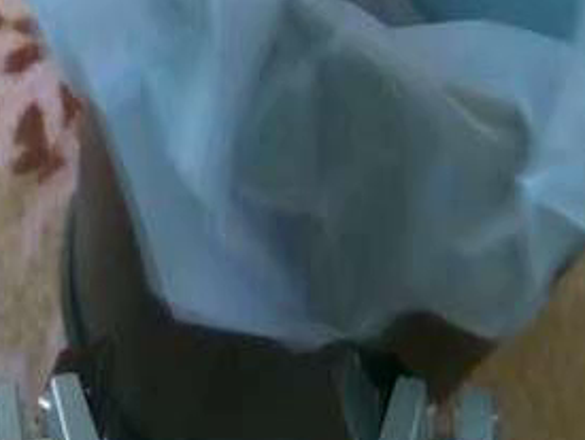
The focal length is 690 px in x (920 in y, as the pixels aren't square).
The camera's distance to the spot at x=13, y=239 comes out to 38 centimeters.
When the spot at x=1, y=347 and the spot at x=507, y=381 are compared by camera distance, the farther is the spot at x=507, y=381.
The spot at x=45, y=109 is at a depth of 42 centimeters.
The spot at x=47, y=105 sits 42 centimeters from the camera.
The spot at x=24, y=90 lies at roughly 42 centimeters from the camera.
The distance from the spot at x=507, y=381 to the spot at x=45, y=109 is 31 centimeters.
